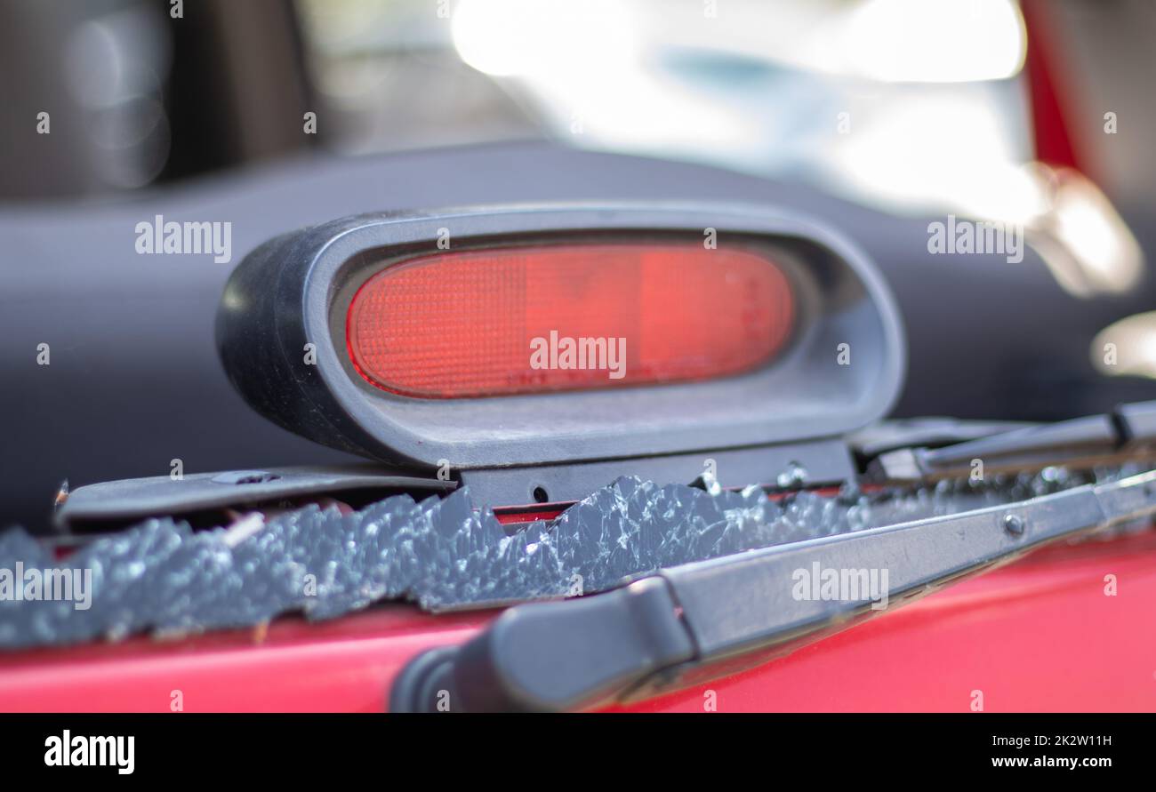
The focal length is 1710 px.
[request] What's the span of the red light lens along its longest direction in centimeters?
[reply] 13.5
[request] What is the depth value of the red light lens in centimeters?
[reply] 52.1
